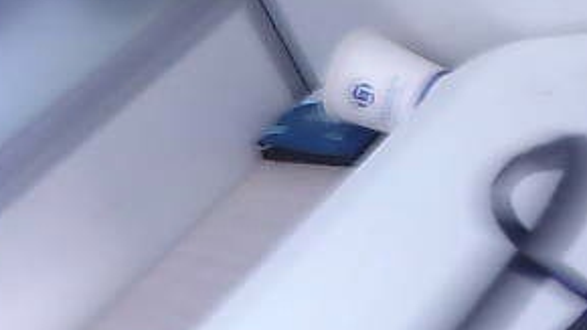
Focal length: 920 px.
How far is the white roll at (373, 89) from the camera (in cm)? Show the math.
True size ≈ 6.5 cm
Edge pixels: (357, 122), (397, 45)
Size in pixels = √((397 − 357)² + (122 − 45)²) = 87 px
Distance from the camera = focal length × true size / size in pixels = 920 × 6.5 / 87 = 68.7 cm
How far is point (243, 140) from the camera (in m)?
0.840
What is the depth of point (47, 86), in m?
0.754
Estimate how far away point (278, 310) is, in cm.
53.8
